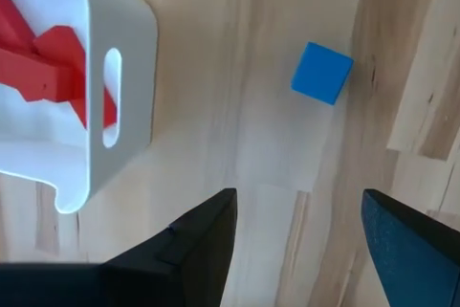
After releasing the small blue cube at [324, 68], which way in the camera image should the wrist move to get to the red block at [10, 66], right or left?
left
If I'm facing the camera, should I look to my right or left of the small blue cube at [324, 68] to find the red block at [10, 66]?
right
